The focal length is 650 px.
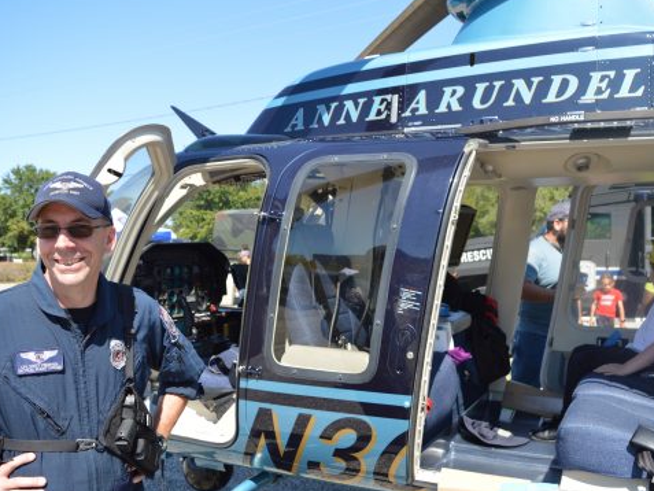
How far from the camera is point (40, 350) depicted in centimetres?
178

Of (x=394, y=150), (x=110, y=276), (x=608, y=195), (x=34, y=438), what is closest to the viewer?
(x=34, y=438)

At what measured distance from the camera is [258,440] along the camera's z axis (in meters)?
2.88

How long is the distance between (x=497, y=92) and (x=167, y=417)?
2.07 metres

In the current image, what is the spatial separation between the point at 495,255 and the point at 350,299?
217 cm

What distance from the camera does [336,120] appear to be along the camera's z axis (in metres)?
3.47

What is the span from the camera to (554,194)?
9201 millimetres

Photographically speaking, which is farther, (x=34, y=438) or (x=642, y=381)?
(x=642, y=381)

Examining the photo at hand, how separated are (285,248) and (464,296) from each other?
1.81 meters

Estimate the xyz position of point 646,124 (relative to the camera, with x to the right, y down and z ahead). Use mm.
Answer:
(1289, -490, 2548)

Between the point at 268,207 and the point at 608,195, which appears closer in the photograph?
the point at 268,207

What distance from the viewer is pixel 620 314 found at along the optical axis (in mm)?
4475

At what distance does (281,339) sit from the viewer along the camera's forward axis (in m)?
2.94

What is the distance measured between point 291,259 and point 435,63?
125 centimetres

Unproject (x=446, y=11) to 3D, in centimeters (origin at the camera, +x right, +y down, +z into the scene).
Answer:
(85, -166, 457)

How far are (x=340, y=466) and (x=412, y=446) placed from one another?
0.37 metres

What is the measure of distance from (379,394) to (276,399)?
19.2 inches

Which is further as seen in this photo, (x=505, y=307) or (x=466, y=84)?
(x=505, y=307)

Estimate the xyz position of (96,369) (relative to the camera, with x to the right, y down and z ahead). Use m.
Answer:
(-0.65, 0.35, 1.86)

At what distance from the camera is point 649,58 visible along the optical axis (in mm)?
2826

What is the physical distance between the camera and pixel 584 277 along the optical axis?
4681 millimetres

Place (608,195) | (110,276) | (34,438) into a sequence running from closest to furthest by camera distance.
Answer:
(34,438)
(110,276)
(608,195)

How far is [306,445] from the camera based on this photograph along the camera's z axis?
2.77 m
